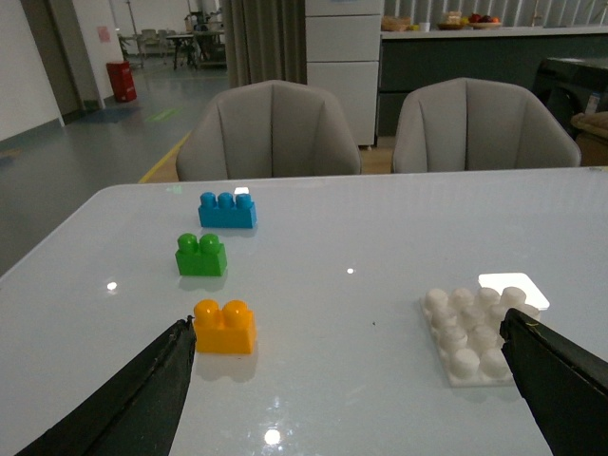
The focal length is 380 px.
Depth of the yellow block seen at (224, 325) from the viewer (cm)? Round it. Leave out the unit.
41
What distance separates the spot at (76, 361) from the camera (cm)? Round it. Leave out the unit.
43
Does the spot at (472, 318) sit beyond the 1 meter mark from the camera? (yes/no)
No
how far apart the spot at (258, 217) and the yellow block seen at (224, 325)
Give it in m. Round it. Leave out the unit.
0.34
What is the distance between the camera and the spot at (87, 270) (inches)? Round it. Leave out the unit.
23
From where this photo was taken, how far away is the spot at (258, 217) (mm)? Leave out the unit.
721
